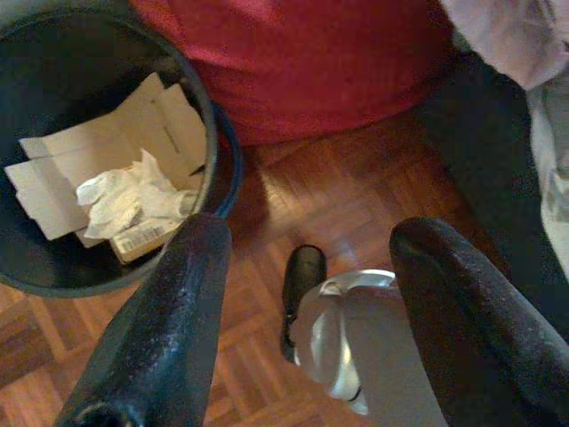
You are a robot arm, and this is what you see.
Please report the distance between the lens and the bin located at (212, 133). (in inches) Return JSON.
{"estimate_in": 15.1}

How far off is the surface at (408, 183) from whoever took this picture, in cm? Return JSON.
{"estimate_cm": 62.7}

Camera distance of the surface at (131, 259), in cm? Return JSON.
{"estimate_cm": 44.4}

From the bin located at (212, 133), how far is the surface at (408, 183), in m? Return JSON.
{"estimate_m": 0.385}

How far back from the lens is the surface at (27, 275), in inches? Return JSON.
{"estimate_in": 14.9}

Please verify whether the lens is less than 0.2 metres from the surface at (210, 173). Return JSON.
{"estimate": false}

